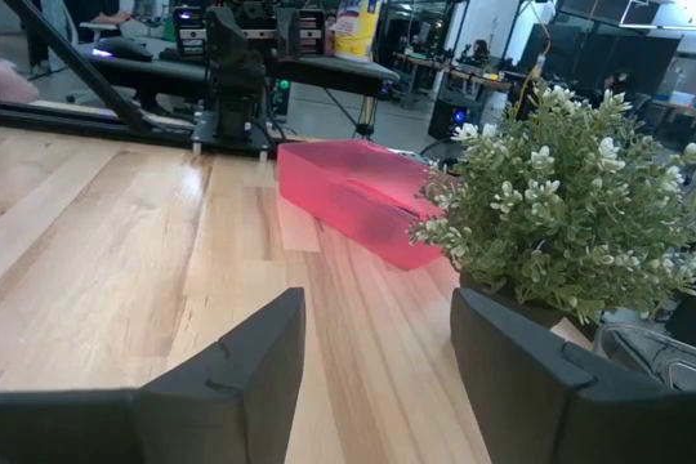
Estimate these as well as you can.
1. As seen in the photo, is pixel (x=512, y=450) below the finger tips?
Yes.
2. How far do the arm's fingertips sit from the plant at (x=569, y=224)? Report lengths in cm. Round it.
17cm.
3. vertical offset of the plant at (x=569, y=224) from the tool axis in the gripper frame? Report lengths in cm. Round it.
2cm down.
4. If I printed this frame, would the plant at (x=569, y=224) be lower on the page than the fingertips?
No.
